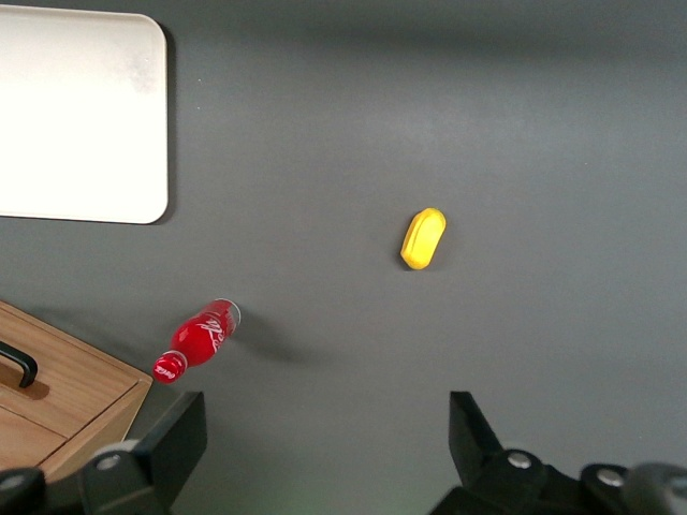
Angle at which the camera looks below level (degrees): 81
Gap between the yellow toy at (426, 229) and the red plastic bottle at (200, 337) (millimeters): 237
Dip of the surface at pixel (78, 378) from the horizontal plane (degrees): 83
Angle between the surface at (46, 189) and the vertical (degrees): 90
